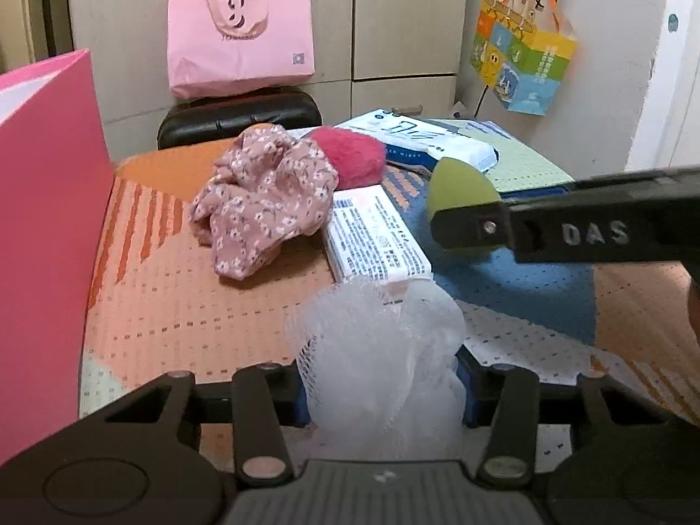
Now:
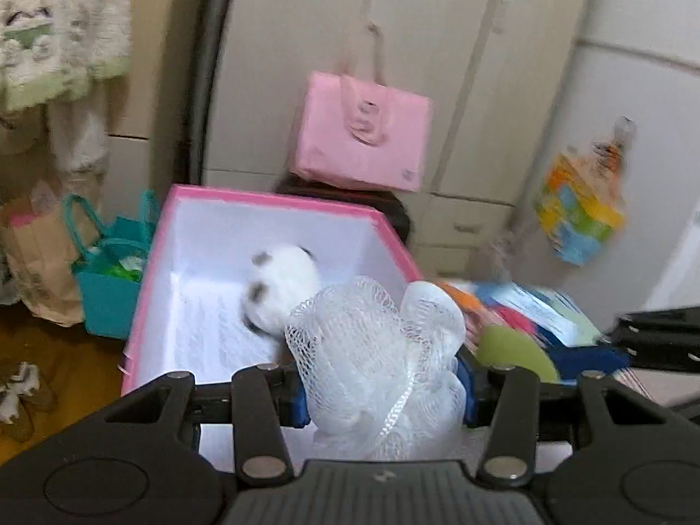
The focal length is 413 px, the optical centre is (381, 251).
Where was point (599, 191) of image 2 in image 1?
[538, 20]
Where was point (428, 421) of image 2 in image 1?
moved
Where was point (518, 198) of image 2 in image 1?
[459, 65]
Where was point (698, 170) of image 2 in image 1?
out of view
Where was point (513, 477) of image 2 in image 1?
on the gripper
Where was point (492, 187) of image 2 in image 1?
[422, 57]
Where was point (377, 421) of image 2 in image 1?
moved
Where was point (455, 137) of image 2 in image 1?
[359, 10]
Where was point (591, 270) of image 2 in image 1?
[557, 119]
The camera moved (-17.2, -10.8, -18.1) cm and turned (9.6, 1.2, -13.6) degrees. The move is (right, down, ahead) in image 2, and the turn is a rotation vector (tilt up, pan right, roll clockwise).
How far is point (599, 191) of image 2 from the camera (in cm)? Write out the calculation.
In image 1: (538, 20)
Lens distortion: too large to triangulate
Depth ≈ 96.6 cm
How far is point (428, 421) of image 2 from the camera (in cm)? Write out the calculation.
In image 1: it moved, so can't triangulate
Depth ≈ 10.5 cm
